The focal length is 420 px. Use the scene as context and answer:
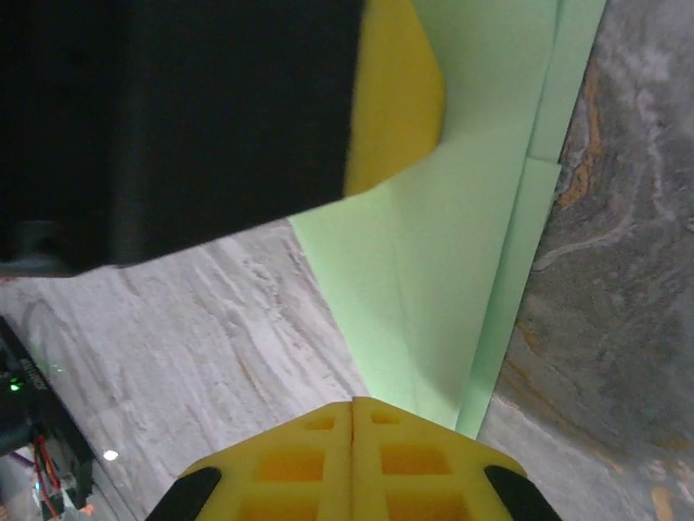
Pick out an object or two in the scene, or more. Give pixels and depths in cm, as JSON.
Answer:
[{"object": "paper", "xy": [466, 217], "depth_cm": 9.7}]

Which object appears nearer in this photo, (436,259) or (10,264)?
(10,264)

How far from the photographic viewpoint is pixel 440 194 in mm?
100

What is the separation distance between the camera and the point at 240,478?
2.42 inches

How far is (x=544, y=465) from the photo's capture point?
9.7 cm

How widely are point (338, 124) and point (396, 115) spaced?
14 millimetres

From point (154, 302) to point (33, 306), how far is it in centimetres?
20.6

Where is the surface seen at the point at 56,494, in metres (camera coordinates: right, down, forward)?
(-0.240, 0.192, 0.346)

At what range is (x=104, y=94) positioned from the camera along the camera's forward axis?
52mm

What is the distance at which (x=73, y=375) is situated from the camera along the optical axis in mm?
304

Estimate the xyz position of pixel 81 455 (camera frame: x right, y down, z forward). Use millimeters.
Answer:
(-201, 146, 315)

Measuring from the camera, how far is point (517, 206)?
89mm

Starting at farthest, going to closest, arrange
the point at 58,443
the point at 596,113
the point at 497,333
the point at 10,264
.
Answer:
the point at 58,443 → the point at 497,333 → the point at 596,113 → the point at 10,264

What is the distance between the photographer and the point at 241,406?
6.77 inches

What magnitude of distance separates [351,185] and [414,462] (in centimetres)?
4.8

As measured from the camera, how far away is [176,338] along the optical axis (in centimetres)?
19.5

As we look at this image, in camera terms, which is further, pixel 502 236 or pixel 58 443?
pixel 58 443

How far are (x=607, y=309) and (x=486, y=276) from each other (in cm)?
2.5
